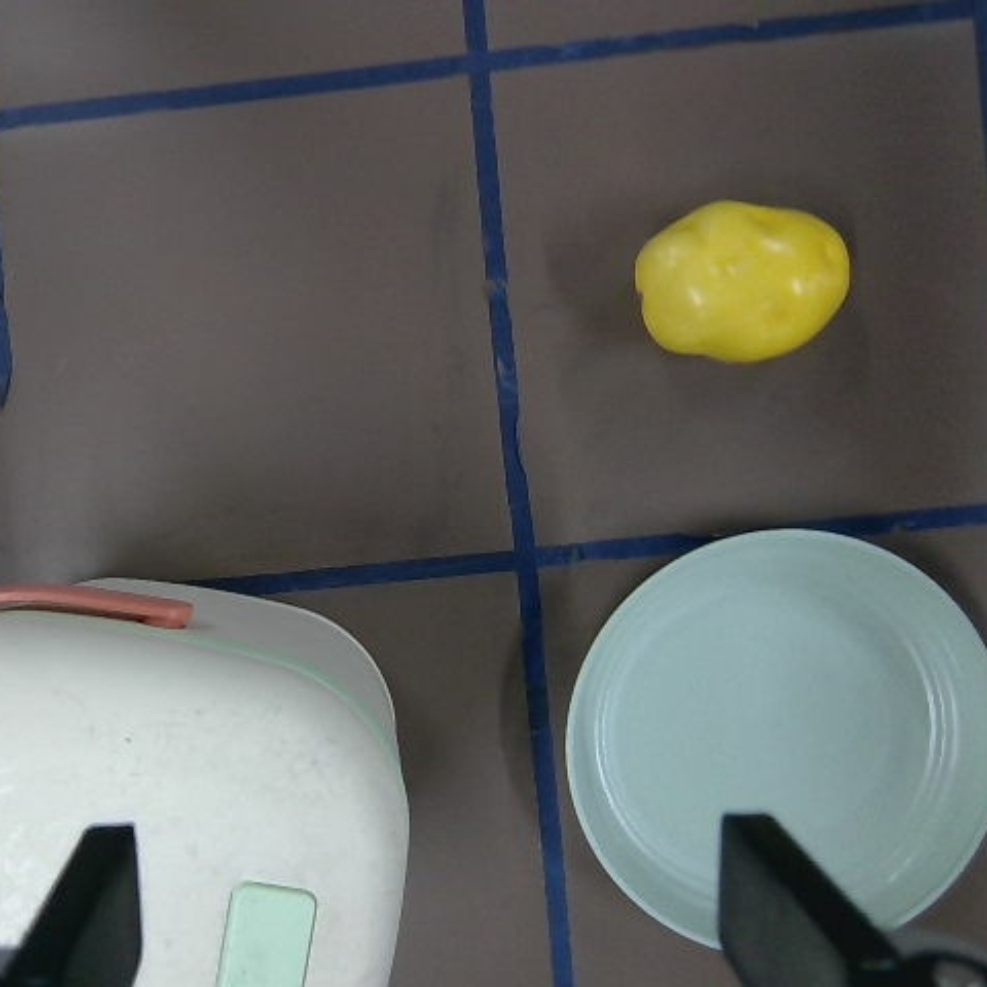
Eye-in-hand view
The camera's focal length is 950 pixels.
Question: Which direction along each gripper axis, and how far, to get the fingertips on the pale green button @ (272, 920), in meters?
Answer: Left 0.036 m, down 0.081 m, forward 0.119 m

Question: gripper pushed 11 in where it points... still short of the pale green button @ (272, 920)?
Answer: No

